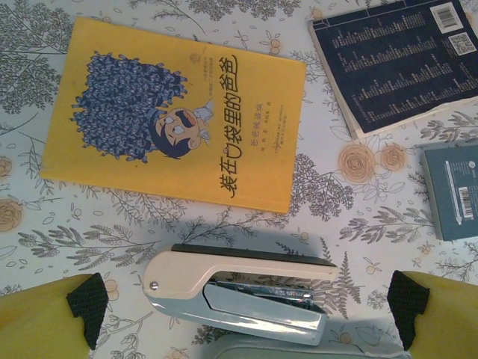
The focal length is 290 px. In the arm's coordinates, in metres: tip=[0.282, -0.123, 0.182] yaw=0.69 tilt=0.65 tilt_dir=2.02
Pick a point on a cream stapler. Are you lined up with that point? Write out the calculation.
Cream stapler: at (188, 286)
Where the gripper would land if lowered vertically: (215, 256)
Error right in the image ≈ -0.021 m
Error up in the image ≈ -0.020 m
Image right, in the arm's axes = (cos(yaw), sin(yaw)) = (cos(0.69), sin(0.69)) = (0.771, 0.637)
Image up, in the arm's axes = (-sin(yaw), cos(yaw)) = (-0.637, 0.771)
Move = error right * image right + error up * image up = -0.021 * (0.771, 0.637) + (-0.020) * (-0.637, 0.771) = (-0.003, -0.029) m
Goal = tip + move = (0.282, -0.123) + (-0.003, -0.029) = (0.279, -0.152) m
Distance to move = sqrt((-0.003)^2 + (-0.029)^2) = 0.029 m
Lined up (within 0.02 m)? 0.029 >= 0.02, so no
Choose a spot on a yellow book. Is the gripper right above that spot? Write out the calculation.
Yellow book: at (161, 115)
Where the gripper would land if lowered vertically: (215, 256)
Error right in the image ≈ -0.046 m
Error up in the image ≈ 0.118 m
Image right, in the arm's axes = (cos(yaw), sin(yaw)) = (cos(0.69), sin(0.69)) = (0.771, 0.637)
Image up, in the arm's axes = (-sin(yaw), cos(yaw)) = (-0.637, 0.771)
Move = error right * image right + error up * image up = -0.046 * (0.771, 0.637) + 0.118 * (-0.637, 0.771) = (-0.111, 0.062) m
Goal = tip + move = (0.282, -0.123) + (-0.111, 0.062) = (0.171, -0.061) m
Distance to move = sqrt((-0.111)^2 + 0.062^2) = 0.127 m
Lined up (within 0.02 m)? 0.127 >= 0.02, so no
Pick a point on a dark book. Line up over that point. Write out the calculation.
Dark book: at (399, 60)
Where the gripper would land if lowered vertically: (215, 256)
Error right in the image ≈ 0.193 m
Error up in the image ≈ 0.192 m
Image right, in the arm's axes = (cos(yaw), sin(yaw)) = (cos(0.69), sin(0.69)) = (0.771, 0.637)
Image up, in the arm's axes = (-sin(yaw), cos(yaw)) = (-0.637, 0.771)
Move = error right * image right + error up * image up = 0.193 * (0.771, 0.637) + 0.192 * (-0.637, 0.771) = (0.026, 0.271) m
Goal = tip + move = (0.282, -0.123) + (0.026, 0.271) = (0.308, 0.148) m
Distance to move = sqrt(0.026^2 + 0.271^2) = 0.272 m
Lined up before moving (within 0.02 m)? 0.272 >= 0.02, so no
